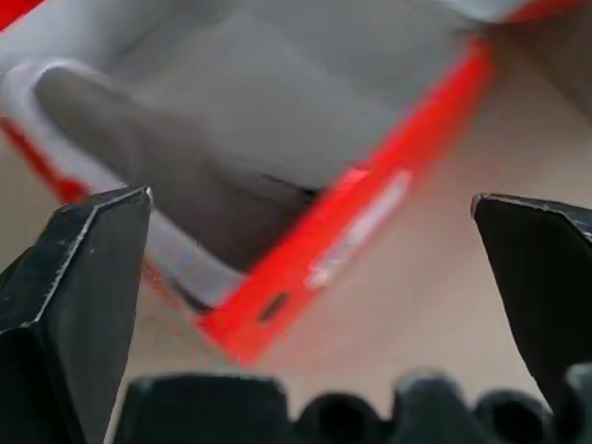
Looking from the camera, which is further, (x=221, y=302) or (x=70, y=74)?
(x=70, y=74)

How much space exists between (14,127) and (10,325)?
165 millimetres

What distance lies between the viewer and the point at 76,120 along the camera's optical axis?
8.16 inches

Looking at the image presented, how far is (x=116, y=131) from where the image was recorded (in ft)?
0.677

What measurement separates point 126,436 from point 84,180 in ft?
0.474

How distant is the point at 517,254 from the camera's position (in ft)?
0.289

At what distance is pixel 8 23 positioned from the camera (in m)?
0.235

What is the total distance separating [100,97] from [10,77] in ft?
0.127

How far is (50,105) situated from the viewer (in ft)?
0.685

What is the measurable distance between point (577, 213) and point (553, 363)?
22 mm

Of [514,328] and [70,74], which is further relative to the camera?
[70,74]

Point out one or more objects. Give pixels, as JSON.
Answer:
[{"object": "box", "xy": [297, 278]}]

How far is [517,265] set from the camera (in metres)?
0.088

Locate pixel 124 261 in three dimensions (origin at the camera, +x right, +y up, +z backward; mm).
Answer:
(-27, -6, -84)

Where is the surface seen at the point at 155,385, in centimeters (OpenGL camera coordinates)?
(-1.4, -1.6, -5.3)

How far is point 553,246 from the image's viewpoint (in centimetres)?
7.7

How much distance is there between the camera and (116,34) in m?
0.280
